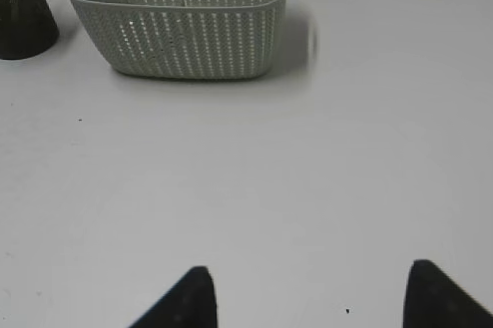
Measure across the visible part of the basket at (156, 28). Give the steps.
Real size ≈ 18.6 cm
Edges: (86, 29), (280, 29)
Apparent size = 280 - 86 = 194 px
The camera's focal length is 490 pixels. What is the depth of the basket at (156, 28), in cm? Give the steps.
Distance from the camera = focal length · real size / apparent size = 490 · 18.6 / 194 = 47.0 cm
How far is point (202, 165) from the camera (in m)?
0.44
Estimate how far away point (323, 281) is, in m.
0.38
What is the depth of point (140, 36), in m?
0.47
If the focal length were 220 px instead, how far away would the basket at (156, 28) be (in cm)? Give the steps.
Distance from the camera = focal length · real size / apparent size = 220 · 18.6 / 194 = 21.1 cm
